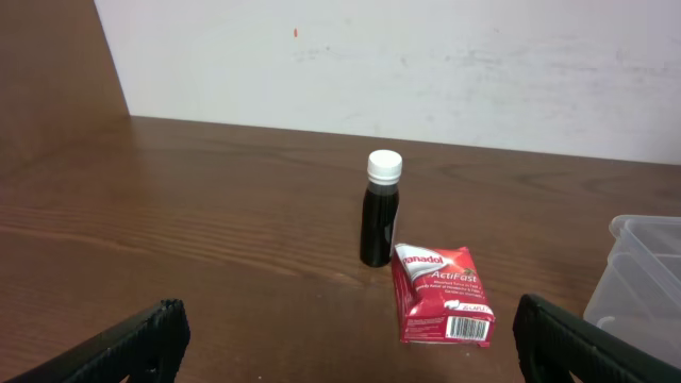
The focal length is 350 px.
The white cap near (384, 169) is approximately 2.8 centimeters in width.
